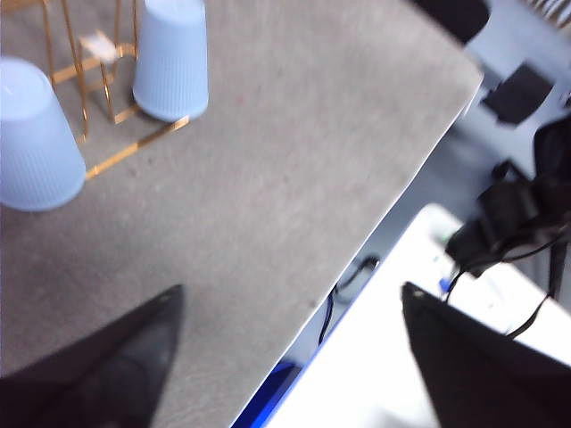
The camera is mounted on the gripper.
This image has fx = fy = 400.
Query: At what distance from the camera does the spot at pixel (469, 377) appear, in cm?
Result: 9.1 centimetres
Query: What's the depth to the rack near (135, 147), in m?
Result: 0.474 metres
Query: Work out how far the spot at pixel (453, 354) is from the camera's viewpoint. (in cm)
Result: 9.8 centimetres
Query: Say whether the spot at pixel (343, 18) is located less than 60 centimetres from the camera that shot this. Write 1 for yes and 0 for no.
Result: 0
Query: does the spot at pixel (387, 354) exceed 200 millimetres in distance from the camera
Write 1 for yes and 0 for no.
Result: 1
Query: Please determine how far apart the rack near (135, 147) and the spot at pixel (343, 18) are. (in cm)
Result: 45.9 centimetres
